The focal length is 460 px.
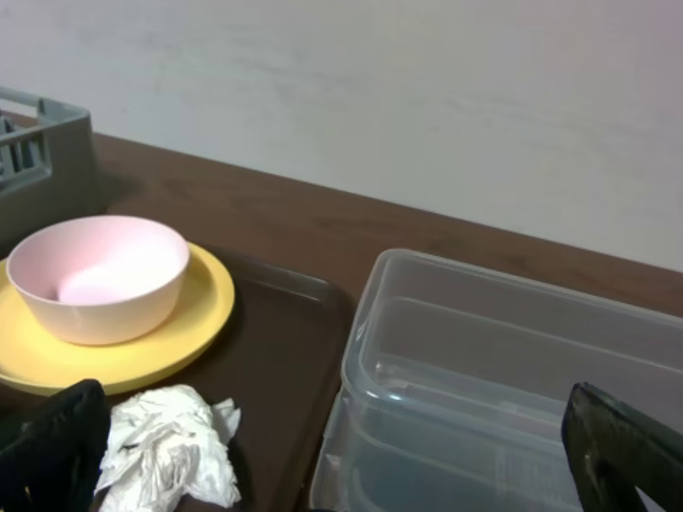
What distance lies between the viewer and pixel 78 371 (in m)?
0.29

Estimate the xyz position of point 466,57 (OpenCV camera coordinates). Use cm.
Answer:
(13.8, -22.1, 51.4)

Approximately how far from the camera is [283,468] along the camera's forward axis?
25.6cm

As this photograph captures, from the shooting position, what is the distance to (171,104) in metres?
0.62

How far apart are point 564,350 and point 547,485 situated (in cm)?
11.7

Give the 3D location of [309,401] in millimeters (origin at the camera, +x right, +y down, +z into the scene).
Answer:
(-21, 94, 299)

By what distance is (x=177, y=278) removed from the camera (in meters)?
0.31

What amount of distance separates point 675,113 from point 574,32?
5.48 inches

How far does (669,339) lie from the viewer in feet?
0.91

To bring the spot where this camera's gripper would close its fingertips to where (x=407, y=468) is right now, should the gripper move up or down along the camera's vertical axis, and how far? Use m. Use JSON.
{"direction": "down", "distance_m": 0.066}

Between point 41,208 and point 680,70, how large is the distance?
636 millimetres

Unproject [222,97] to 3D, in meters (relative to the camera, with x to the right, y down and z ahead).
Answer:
(-0.155, -0.207, 0.598)

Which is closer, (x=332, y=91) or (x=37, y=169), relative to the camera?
(x=37, y=169)

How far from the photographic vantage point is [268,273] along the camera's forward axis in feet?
1.33

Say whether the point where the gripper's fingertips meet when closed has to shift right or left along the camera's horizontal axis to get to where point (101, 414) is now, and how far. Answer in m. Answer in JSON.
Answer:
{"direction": "left", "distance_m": 0.046}

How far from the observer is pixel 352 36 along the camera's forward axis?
1.739 ft

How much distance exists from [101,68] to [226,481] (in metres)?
0.61

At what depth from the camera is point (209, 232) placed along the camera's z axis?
1.559 feet

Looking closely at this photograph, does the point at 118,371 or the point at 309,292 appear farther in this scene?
the point at 309,292

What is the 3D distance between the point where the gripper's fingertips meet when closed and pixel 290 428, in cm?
19.9

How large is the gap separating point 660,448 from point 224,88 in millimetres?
611

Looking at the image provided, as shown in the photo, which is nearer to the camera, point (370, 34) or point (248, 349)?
point (248, 349)

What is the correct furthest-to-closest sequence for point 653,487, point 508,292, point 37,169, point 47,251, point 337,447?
point 37,169 → point 47,251 → point 508,292 → point 337,447 → point 653,487

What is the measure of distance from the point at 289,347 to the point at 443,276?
12.6 cm

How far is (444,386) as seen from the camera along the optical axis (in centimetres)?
33.2

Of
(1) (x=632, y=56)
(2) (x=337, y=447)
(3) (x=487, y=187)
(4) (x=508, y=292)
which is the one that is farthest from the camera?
(3) (x=487, y=187)

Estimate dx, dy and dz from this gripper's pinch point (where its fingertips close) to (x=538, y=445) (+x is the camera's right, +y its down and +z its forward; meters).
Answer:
(0.079, 0.039, 0.085)
